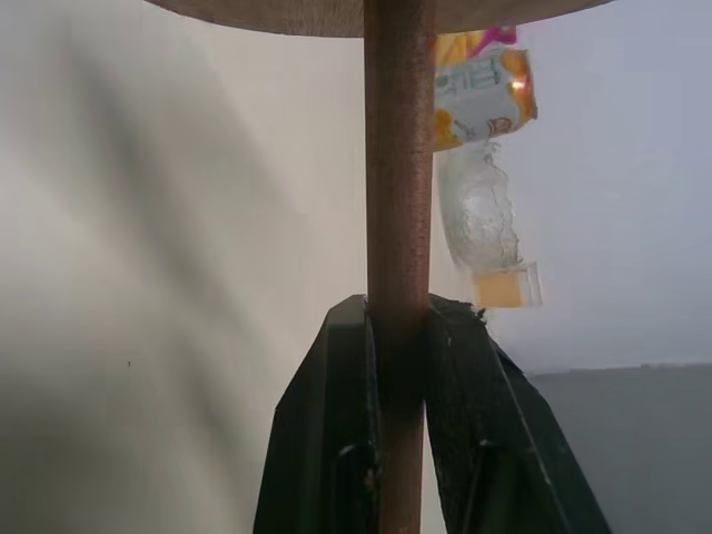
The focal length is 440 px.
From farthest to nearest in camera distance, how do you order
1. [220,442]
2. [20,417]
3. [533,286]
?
[533,286] > [220,442] > [20,417]

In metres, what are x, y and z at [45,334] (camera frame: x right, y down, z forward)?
(-0.065, 0.014, 0.091)

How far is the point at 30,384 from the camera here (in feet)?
0.285

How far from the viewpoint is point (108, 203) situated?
0.110 meters

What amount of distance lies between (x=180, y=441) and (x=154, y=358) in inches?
0.93

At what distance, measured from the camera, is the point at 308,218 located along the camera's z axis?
0.206 m

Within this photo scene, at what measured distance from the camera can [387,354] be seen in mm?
86

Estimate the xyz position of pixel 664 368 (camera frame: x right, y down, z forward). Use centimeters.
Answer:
(54.5, 17.6, 76.7)

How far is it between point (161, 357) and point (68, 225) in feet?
0.133

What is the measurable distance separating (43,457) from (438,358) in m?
0.081

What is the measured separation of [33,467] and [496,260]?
465 mm

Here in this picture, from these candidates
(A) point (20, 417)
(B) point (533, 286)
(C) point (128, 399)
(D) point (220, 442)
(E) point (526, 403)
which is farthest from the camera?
(B) point (533, 286)

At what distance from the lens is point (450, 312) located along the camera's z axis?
0.085 meters

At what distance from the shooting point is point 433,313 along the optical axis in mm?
86

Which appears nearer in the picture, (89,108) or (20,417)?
(20,417)

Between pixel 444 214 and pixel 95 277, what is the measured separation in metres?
0.425

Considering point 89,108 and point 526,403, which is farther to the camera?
point 89,108

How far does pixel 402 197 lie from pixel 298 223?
0.121m

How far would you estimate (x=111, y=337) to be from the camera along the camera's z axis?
10.5cm

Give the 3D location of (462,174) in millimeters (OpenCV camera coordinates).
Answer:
(115, -104, 477)

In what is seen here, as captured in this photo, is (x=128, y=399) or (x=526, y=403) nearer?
(x=526, y=403)

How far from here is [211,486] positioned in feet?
0.408

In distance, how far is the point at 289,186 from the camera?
19.4 centimetres
